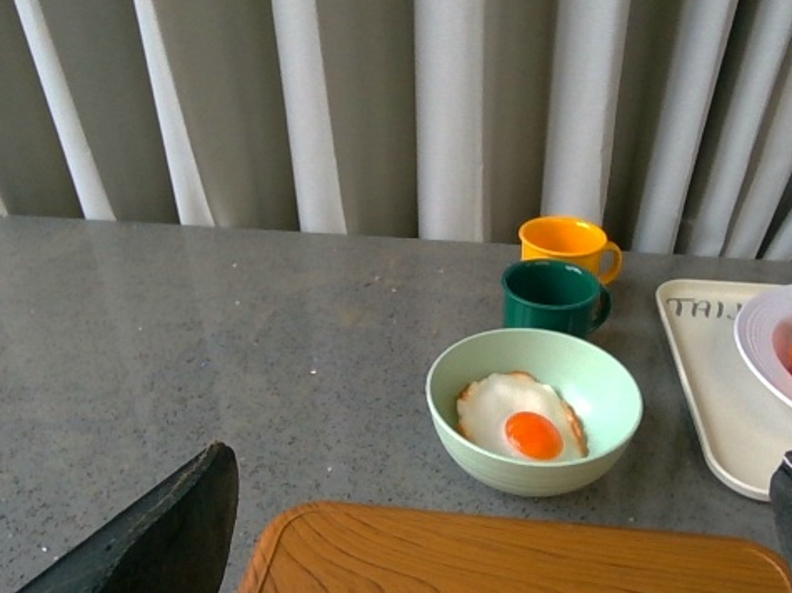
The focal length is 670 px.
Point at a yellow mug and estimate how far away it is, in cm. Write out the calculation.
Position in the image: (567, 239)
Edges: (521, 229), (623, 260)
Size in the image = √((623 − 521)² + (260 − 229)²) = 107 px
True size ≈ 9.8 cm
Depth = focal length × true size / size in the image = 670 × 9.8 / 107 = 61.4 cm
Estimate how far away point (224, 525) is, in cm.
9.5
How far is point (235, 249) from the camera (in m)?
0.695
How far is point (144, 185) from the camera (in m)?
0.743
